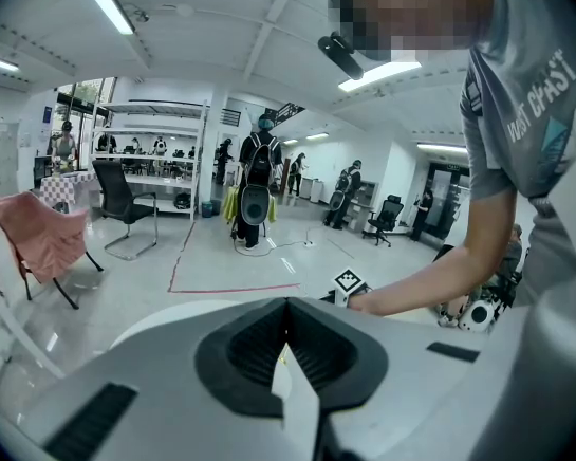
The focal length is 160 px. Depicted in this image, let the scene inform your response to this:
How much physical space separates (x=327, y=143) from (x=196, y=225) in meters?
4.42

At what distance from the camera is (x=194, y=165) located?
83.05 inches

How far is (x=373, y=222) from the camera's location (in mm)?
3175

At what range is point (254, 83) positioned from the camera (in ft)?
7.30

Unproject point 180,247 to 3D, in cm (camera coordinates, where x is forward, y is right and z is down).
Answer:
(163.1, -123.4, 21.2)

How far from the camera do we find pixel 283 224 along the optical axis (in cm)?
313.2

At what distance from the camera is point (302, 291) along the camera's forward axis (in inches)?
57.31

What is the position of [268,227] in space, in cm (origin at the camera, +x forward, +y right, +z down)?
(280.3, -33.5, -4.5)

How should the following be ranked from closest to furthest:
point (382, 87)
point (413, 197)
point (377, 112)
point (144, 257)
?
point (144, 257), point (382, 87), point (377, 112), point (413, 197)

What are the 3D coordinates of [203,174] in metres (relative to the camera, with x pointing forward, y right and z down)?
(2.602, -1.537, -1.000)

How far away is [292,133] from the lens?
481.1 centimetres

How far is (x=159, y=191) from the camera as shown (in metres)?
2.53

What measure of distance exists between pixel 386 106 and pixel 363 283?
11.675 ft

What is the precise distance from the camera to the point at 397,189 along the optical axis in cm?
354.4

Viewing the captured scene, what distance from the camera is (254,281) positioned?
1446mm

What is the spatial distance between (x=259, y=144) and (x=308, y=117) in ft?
11.05

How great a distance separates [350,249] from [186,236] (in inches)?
99.04

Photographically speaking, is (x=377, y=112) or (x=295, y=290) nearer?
(x=295, y=290)

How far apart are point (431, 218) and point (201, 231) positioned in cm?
622.8

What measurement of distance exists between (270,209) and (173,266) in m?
1.39

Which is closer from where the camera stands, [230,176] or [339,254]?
[339,254]

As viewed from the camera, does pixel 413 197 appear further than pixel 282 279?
Yes

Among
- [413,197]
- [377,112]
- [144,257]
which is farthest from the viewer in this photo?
[413,197]
